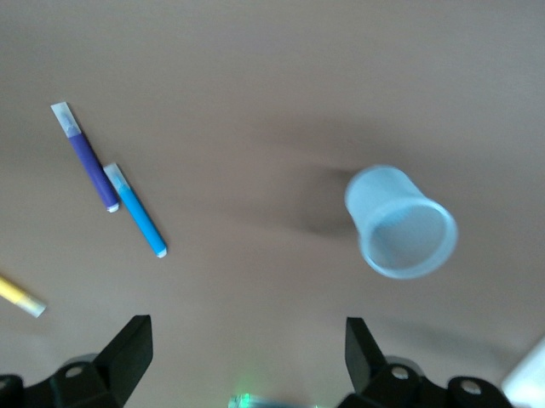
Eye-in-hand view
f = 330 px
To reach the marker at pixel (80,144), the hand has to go left.
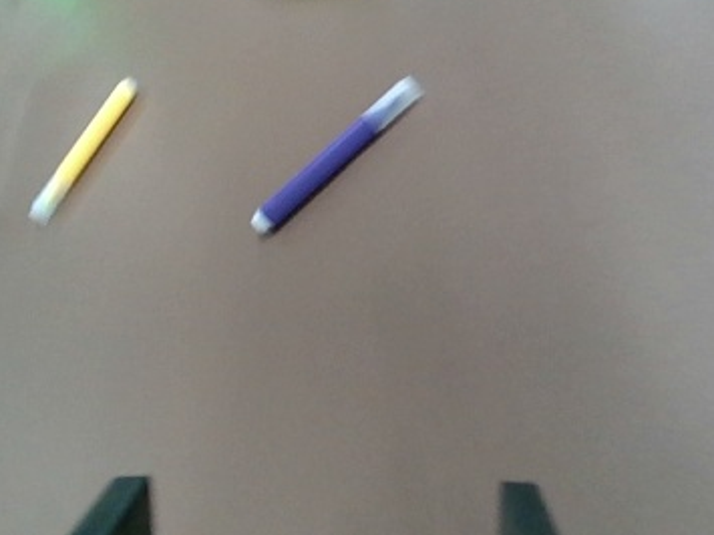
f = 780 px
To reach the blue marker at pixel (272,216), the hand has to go left.
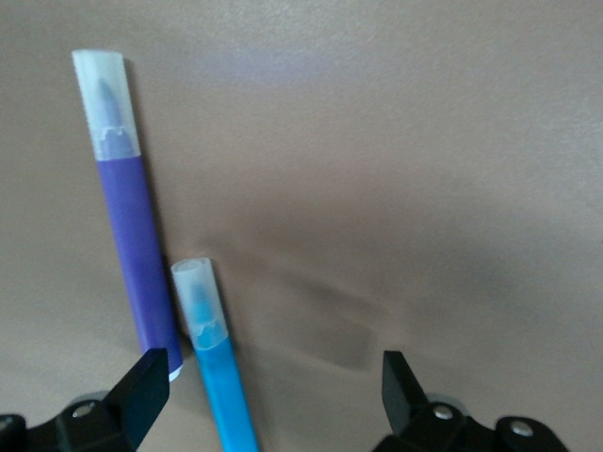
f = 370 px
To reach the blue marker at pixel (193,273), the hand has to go left.
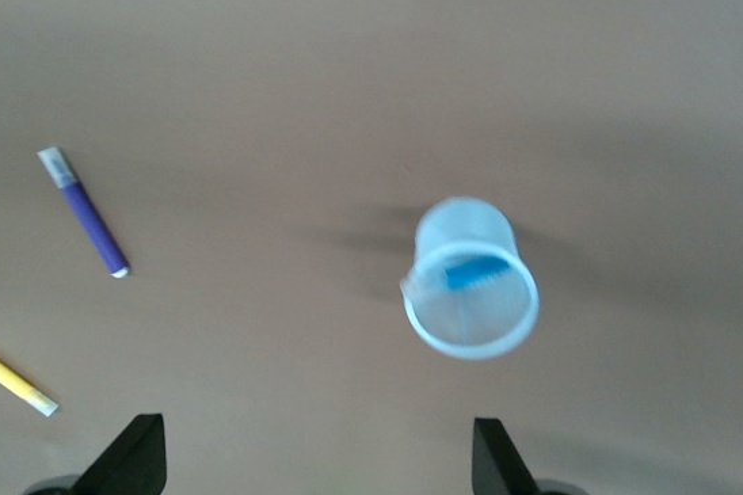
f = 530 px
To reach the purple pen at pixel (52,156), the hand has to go left.
